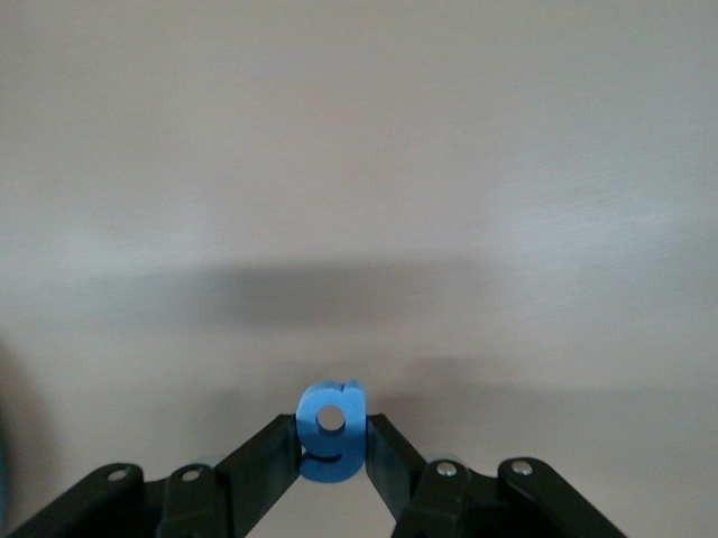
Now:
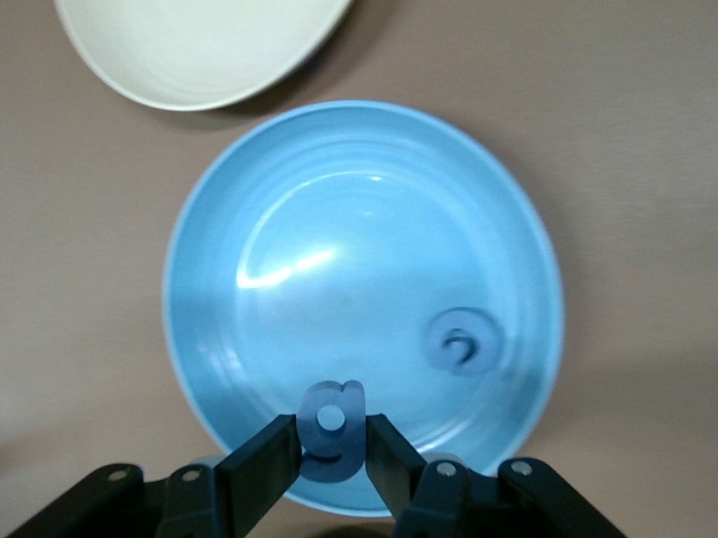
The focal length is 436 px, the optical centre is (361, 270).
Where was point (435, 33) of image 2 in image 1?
out of view
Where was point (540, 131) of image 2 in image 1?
[16, 347]
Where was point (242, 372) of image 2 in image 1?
out of view
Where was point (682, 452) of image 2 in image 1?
out of view
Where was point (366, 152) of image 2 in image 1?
out of view
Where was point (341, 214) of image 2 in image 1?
out of view
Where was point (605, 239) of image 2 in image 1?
[50, 448]
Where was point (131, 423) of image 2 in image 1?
out of view
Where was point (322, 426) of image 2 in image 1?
moved
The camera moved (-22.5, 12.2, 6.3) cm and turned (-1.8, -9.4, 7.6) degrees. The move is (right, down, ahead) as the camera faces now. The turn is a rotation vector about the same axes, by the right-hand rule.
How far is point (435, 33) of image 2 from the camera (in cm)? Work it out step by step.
Same point in image 1: out of view, so can't triangulate
Depth by eye ≈ 21.3 cm
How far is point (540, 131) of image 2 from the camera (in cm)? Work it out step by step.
Same point in image 1: (16, 347)
Lens distortion: small
Without the rotation = (16, 347) rotated by (1.8, 9.4, -7.6) degrees = (132, 362)
Parallax in x = 132 - 540 = -408 px
Pixels from centre = 132 - 361 = -229 px
Depth = (focal length * move right - pixels from centre * move ahead) / parallax = (436 * (-22.5) - (-229) * 6.3) / (-408) = (-9810 - (-1442.7)) / (-408) = -8367.3 / (-408) = 20.5 cm
